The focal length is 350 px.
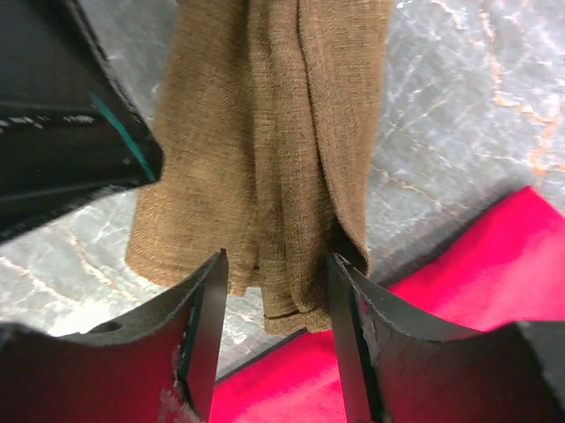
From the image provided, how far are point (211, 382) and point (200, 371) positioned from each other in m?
0.017

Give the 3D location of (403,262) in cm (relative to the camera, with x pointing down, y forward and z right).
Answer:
(2.9, 20.2, 7.2)

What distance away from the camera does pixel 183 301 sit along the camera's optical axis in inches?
3.60

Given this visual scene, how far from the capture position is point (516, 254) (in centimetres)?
17.5

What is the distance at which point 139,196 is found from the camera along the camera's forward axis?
0.511ft

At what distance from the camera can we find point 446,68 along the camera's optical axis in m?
0.167

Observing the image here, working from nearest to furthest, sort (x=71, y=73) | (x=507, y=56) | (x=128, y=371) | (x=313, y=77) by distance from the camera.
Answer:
(x=128, y=371) < (x=71, y=73) < (x=313, y=77) < (x=507, y=56)

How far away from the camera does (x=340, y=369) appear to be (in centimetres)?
11.9

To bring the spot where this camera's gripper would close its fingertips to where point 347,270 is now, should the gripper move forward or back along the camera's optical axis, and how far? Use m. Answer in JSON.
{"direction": "back", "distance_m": 0.029}

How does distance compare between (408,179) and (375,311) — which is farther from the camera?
(408,179)

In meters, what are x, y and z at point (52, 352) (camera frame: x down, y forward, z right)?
(0.017, 0.040, -0.027)

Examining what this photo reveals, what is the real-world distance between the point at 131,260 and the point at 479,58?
0.196 meters

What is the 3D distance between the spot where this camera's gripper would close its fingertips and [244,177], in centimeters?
4.1

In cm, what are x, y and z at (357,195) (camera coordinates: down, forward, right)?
(-0.8, 15.1, 3.4)

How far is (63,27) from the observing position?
0.076 m

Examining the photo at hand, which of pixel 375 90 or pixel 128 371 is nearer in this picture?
pixel 128 371

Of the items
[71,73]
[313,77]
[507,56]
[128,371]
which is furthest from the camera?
[507,56]

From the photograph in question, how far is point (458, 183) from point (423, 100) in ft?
0.168

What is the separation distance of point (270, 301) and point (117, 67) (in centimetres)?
12.4

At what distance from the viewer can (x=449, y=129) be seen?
17.8cm

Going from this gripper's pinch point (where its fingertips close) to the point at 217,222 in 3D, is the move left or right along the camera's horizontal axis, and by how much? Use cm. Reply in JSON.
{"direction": "left", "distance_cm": 2.8}

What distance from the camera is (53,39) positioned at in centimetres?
7.5

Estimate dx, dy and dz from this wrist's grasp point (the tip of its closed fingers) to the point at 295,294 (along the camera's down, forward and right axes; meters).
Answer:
(0.012, -0.010, 0.008)

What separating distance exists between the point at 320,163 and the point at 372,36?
55 mm

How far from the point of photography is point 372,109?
15.0 cm

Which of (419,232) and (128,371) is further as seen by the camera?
(419,232)

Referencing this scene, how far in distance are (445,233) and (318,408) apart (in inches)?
4.89
